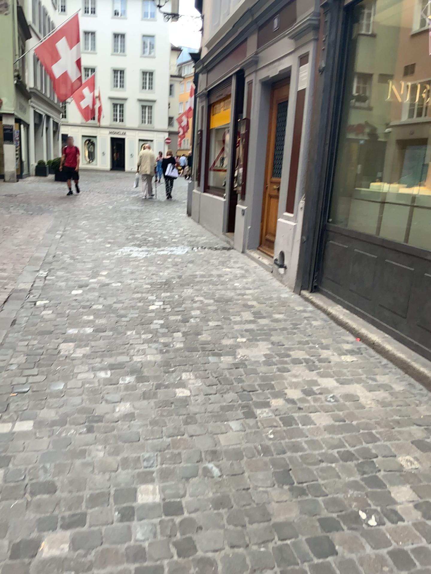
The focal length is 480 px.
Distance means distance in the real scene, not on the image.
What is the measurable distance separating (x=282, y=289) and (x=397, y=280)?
1.63 metres

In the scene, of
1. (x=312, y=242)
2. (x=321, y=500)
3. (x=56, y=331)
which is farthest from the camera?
(x=312, y=242)

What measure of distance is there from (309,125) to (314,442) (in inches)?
122

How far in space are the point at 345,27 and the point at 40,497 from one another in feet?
14.7

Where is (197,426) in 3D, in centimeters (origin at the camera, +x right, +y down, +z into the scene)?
(-9, 75, 247)

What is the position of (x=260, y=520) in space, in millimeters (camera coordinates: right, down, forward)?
(176, 921, 1836)

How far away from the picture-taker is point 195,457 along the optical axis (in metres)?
2.21

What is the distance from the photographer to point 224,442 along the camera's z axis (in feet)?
7.67

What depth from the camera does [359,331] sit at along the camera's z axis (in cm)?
379

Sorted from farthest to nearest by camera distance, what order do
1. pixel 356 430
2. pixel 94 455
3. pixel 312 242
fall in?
pixel 312 242
pixel 356 430
pixel 94 455

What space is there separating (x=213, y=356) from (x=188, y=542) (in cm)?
172

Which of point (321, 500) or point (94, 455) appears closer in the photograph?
point (321, 500)

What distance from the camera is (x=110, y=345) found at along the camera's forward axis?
3.54m

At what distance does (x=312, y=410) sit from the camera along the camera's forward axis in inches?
105

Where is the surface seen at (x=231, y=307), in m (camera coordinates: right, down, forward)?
(0.15, 0.24, 4.41)

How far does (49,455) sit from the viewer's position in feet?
7.21

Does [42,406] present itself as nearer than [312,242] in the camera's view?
Yes

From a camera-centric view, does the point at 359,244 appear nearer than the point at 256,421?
No

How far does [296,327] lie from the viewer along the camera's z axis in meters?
4.02

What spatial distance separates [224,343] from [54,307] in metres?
1.67

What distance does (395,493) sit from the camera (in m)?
2.03

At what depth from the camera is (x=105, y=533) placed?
175 cm

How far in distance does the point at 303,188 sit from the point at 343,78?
1.07 meters
